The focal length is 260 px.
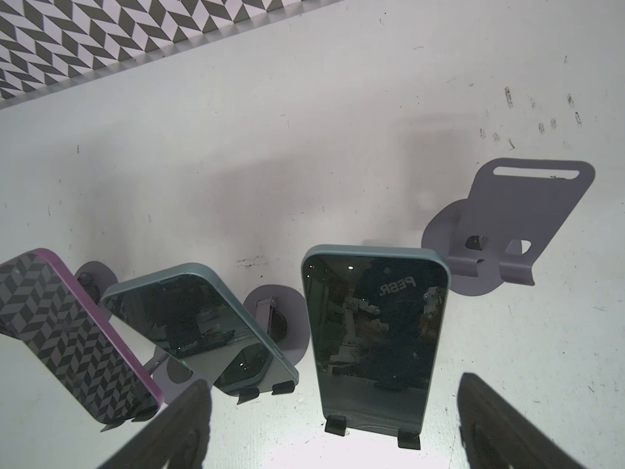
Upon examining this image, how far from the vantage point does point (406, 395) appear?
0.515 feet

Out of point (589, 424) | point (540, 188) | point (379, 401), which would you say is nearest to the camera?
point (540, 188)

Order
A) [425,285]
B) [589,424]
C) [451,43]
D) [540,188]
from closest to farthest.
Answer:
[425,285] → [540,188] → [589,424] → [451,43]

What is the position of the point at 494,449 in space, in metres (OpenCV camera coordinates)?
(0.050, 0.056, 0.068)

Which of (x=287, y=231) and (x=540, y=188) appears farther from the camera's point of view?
(x=287, y=231)

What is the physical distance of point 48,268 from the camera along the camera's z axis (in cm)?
18.7

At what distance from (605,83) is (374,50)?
0.223 metres

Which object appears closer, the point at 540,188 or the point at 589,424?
the point at 540,188

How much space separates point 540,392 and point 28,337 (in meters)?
0.399

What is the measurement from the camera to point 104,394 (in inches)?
8.36

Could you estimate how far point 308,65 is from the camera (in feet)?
1.089

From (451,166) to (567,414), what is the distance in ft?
0.734

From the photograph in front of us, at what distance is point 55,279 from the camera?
18.9 centimetres

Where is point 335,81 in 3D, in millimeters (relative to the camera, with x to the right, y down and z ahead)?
(29, -169, 317)

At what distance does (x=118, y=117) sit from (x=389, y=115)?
38.3 cm

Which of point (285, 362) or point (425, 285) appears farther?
point (285, 362)

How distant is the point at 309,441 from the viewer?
249 millimetres

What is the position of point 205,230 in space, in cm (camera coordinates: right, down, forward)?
(-12.8, -0.3, 32.4)

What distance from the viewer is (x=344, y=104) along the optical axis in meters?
0.307

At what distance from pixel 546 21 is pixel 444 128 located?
14.2cm

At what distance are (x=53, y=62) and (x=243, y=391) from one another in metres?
0.512

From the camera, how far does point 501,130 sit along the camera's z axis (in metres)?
0.257

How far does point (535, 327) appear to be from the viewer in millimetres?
218
